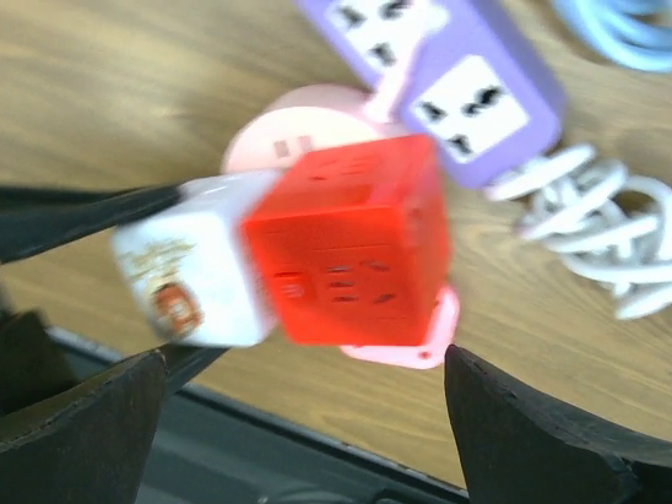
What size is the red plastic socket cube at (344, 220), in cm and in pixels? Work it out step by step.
Real size ~ 8.1 cm
Opposite edges: (337, 147), (356, 343)
Apparent size = sqrt((356 - 337)**2 + (343 - 147)**2) = 197 px
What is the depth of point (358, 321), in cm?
18.1
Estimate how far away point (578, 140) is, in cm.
22.8
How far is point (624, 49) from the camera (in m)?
0.178
